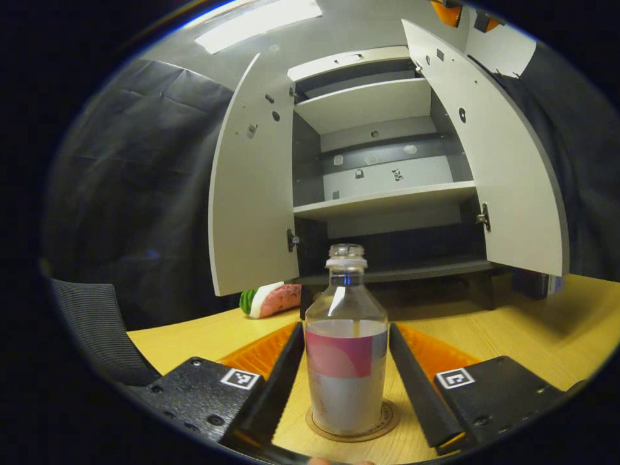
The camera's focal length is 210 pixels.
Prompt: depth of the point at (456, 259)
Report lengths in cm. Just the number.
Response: 42.1

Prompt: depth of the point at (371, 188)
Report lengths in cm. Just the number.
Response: 67.6

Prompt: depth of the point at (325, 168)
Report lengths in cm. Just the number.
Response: 76.3

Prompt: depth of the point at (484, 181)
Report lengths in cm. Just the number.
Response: 27.4

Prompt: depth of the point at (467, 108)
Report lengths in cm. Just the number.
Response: 23.5

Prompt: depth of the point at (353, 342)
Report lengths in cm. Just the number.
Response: 10.5

